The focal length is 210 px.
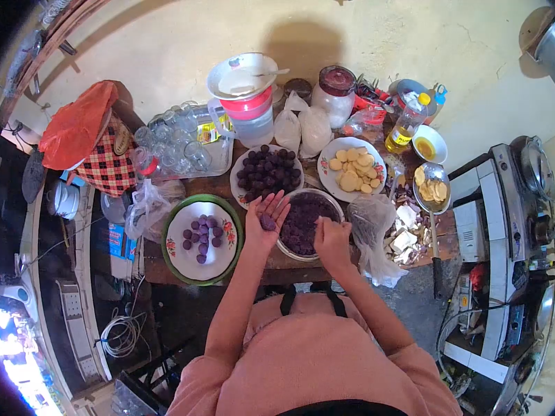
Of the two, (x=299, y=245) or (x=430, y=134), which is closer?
(x=299, y=245)

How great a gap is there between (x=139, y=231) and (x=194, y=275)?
202 mm

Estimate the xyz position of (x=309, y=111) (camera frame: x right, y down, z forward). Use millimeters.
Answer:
(81, -260, 530)

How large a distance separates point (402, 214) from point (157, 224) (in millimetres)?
729

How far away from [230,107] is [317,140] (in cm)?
26.3

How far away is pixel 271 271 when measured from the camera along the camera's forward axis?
580 millimetres

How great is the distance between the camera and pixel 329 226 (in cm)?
40.8

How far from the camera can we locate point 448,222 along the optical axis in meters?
0.576

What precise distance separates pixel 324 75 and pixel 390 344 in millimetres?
662

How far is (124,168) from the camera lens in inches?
25.20

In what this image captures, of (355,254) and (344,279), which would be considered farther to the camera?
(355,254)

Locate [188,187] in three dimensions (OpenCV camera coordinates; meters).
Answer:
(-0.293, -0.067, 0.657)

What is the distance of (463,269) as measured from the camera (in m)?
1.190

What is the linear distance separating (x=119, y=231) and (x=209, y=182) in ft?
2.959

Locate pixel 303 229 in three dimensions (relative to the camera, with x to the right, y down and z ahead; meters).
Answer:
(0.068, 0.057, 0.549)

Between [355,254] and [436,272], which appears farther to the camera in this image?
[436,272]

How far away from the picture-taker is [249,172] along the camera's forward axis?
61.0 cm

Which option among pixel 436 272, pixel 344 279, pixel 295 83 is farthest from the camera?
pixel 436 272

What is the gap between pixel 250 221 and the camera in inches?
16.78

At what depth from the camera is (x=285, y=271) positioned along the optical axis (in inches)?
22.45

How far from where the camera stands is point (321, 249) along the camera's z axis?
397 millimetres

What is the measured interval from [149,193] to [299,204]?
41.5 cm

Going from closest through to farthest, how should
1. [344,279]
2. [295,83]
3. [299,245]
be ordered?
[344,279] < [299,245] < [295,83]
